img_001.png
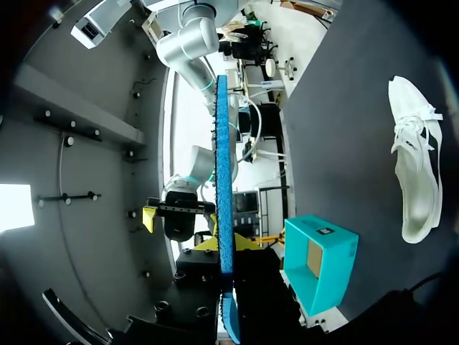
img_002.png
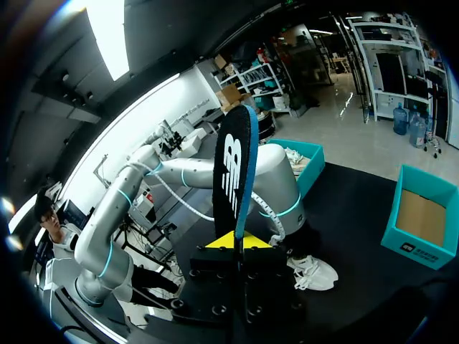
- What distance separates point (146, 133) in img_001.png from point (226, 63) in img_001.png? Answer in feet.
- Roughly 9.4 ft
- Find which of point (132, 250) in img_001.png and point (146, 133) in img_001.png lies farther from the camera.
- Point (146, 133) in img_001.png
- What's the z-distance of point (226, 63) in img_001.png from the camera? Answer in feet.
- Roughly 11.2 ft
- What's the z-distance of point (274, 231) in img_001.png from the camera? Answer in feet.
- Roughly 10.2 ft
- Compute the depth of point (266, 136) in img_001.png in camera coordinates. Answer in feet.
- Roughly 7.4 ft
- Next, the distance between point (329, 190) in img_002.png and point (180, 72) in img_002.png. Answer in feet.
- Roughly 16.6 ft
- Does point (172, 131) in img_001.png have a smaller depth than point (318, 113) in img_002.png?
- No
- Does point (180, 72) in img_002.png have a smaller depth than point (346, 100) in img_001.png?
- No
